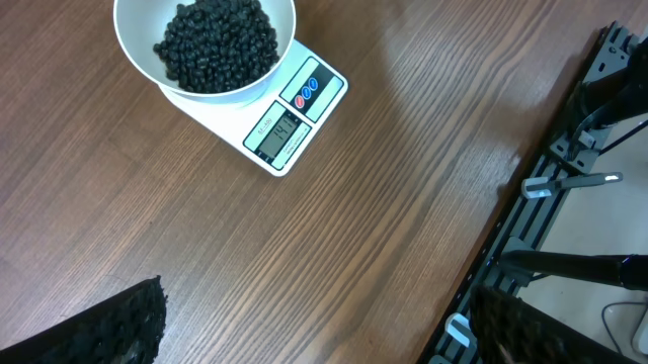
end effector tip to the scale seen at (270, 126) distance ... 31.5 centimetres.
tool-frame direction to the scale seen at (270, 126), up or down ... Down.
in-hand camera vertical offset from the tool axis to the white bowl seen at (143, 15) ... 7.9 centimetres up.
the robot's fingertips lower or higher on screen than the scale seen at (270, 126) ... Lower.
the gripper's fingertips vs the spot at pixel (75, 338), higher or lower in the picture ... Higher.
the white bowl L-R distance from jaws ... 18.4 centimetres to the left.
